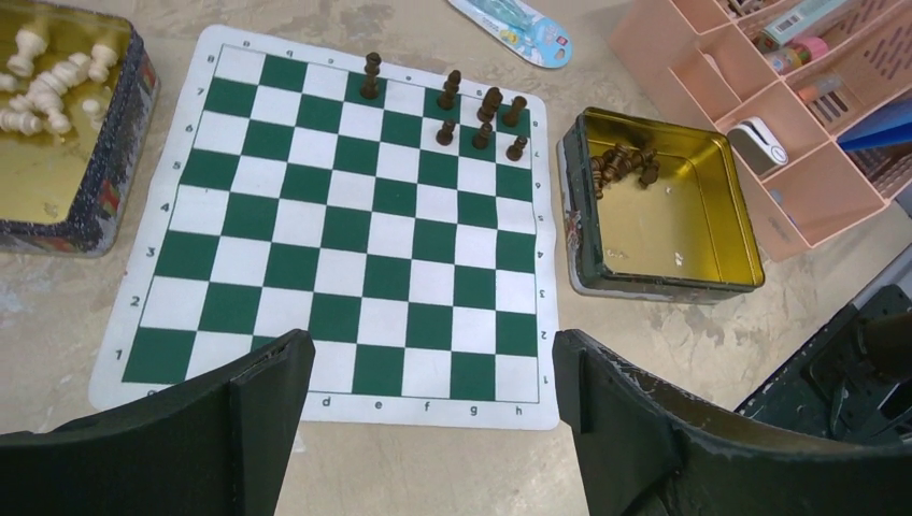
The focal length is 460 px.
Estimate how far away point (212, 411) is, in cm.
8.7
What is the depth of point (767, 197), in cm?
47.7
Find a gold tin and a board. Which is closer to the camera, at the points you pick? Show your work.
Gold tin: pixel (659, 237), depth: about 46.7 cm
Board: pixel (350, 231), depth: about 38.0 cm
Compare the depths: 38.0 < 46.7
Answer: board
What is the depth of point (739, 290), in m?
0.41
